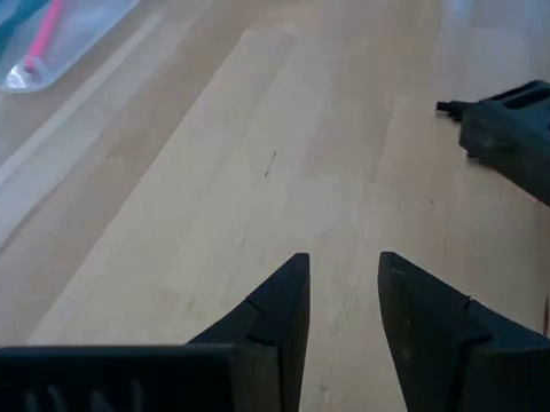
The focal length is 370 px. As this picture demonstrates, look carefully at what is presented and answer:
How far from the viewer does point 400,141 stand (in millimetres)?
253

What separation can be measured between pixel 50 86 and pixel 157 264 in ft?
0.64

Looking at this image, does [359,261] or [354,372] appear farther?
[359,261]

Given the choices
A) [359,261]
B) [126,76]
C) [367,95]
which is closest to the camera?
[359,261]

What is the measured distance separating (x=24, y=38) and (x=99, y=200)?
0.21m

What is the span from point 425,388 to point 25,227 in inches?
9.60

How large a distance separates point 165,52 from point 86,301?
222 mm

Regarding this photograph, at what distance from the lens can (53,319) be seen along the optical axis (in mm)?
200

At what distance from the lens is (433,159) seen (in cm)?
24.1

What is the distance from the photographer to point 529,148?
0.491 ft

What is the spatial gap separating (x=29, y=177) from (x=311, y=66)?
0.22 m

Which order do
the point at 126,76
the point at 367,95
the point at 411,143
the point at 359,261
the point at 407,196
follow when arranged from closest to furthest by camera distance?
1. the point at 359,261
2. the point at 407,196
3. the point at 411,143
4. the point at 367,95
5. the point at 126,76

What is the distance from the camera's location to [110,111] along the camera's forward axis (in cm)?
28.9

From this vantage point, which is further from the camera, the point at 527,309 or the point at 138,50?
the point at 138,50

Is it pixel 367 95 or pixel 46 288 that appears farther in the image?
pixel 367 95

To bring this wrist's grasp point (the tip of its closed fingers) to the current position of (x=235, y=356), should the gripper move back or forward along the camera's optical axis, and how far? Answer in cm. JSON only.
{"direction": "back", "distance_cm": 6.6}

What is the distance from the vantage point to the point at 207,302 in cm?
19.8

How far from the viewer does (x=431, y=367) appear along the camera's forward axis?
65 millimetres

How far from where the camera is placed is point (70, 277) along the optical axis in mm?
213

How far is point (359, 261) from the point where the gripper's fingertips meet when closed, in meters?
0.10

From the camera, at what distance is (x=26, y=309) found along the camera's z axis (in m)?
0.20

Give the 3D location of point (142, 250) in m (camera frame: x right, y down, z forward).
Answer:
(-0.075, 0.025, 0.219)

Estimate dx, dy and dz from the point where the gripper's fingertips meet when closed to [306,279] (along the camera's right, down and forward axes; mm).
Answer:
(-12, -1, -14)

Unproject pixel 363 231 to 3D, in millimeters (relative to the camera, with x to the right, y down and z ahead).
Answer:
(53, 15, 215)

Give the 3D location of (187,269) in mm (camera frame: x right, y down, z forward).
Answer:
(-48, 35, 210)

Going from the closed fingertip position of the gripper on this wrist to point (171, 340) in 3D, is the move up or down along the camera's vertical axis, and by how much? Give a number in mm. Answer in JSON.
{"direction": "down", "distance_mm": 47}
